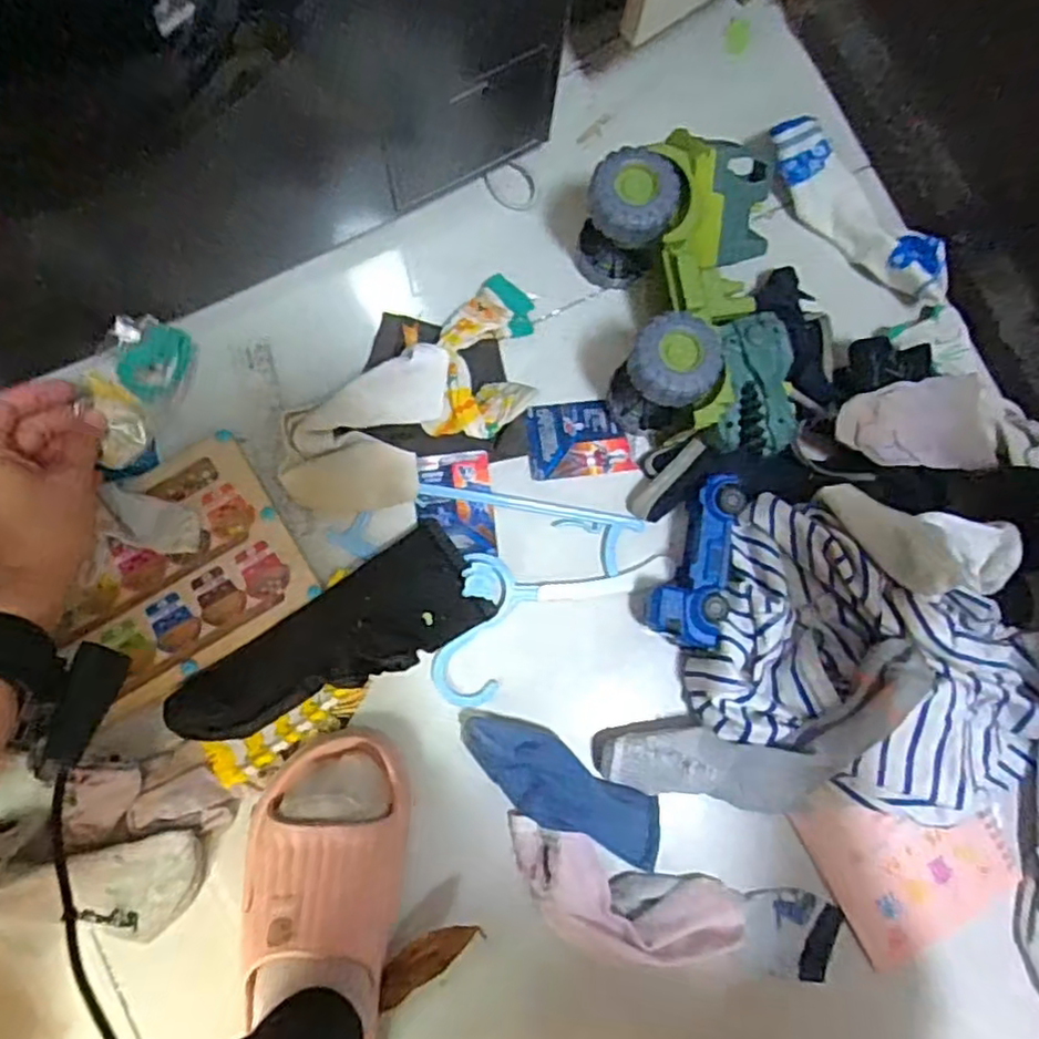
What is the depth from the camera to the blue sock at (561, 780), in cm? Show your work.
Edge pixels: (460, 731), (659, 841)
Real size parallel to the image plane ≈ 15.9 cm
Apparent size = √((659 - 460)² + (841 - 731)²) = 227 px
Focal length ≈ 740 px
Depth = focal length · real size / apparent size = 740 · 15.9 / 227 = 51.8 cm
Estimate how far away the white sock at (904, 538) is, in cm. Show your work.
Edge pixels: (815, 497), (1022, 548)
Real size parallel to the image plane ≈ 14.8 cm
Apparent size = √((1022 - 815)² + (548 - 497)²) = 213 px
Depth = focal length · real size / apparent size = 740 · 14.8 / 213 = 51.4 cm
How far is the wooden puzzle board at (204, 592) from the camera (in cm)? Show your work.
Edge pixels: (61, 642), (271, 499)
Real size parallel to the image plane ≈ 18.3 cm
Apparent size = √((271 - 61)² + (642 - 499)²) = 254 px
Depth = focal length · real size / apparent size = 740 · 18.3 / 254 = 53.3 cm
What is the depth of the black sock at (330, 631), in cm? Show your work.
Edge pixels: (185, 739), (460, 553)
Real size parallel to the image plane ≈ 23.6 cm
Apparent size = √((460 - 185)² + (739 - 553)²) = 332 px
Depth = focal length · real size / apparent size = 740 · 23.6 / 332 = 52.6 cm
